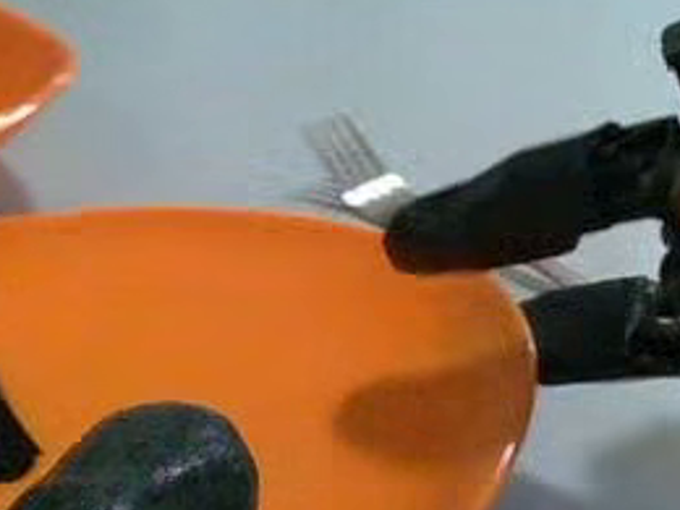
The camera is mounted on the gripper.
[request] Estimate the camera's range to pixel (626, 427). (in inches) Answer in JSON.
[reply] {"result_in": 10.7}
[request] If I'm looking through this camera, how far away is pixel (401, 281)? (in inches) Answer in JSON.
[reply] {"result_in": 11.1}
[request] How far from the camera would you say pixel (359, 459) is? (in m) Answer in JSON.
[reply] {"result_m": 0.247}
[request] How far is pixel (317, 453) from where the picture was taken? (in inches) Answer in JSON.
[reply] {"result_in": 9.9}
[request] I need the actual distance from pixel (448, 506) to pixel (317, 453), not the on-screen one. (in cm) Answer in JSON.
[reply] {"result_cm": 4.3}
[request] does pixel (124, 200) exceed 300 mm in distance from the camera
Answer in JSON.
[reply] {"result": true}
